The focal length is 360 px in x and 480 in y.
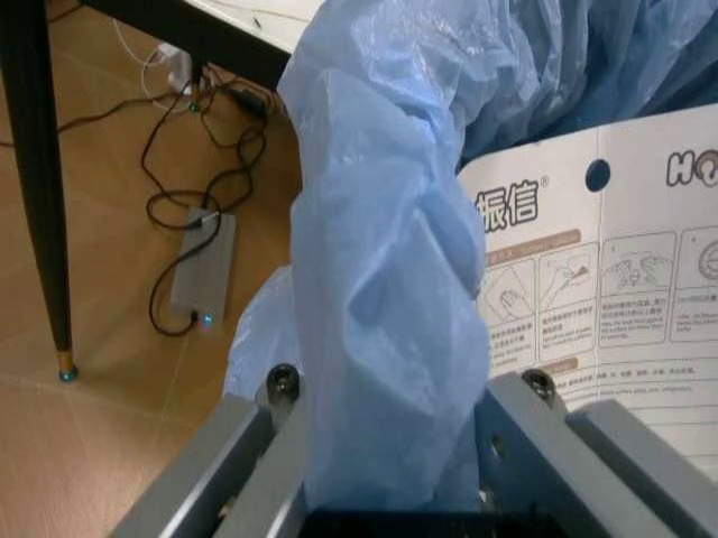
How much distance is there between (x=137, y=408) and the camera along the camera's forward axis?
2.745ft

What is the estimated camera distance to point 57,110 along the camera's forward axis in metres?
1.089

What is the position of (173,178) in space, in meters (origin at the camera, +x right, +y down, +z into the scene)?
(-0.565, -0.212, 1.127)

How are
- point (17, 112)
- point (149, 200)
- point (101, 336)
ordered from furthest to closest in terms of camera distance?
point (149, 200), point (101, 336), point (17, 112)

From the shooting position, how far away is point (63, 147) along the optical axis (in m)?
1.048

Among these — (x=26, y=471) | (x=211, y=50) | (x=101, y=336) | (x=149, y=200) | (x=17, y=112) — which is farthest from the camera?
(x=149, y=200)

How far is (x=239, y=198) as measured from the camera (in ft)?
3.871

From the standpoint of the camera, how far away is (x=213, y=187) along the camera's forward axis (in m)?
1.167

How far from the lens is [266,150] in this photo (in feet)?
4.299

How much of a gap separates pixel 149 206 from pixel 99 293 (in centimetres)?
23.7

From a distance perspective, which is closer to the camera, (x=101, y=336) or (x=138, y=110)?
(x=101, y=336)

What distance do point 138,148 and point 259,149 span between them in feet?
1.235

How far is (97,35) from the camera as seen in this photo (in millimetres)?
1267

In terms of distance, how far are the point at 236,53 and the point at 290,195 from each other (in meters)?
0.955

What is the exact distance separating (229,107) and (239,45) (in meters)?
1.136

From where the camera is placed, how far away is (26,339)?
2.689 feet

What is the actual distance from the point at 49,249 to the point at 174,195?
53.7 cm

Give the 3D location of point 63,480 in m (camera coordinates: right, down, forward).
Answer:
(-0.595, 0.319, 0.738)

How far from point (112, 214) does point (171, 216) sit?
0.147m

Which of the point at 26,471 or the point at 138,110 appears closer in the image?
the point at 26,471

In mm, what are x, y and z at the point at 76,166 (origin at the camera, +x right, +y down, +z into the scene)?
(-798, -223, 1038)

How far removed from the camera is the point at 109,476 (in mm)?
765

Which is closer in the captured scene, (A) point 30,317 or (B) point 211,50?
(B) point 211,50
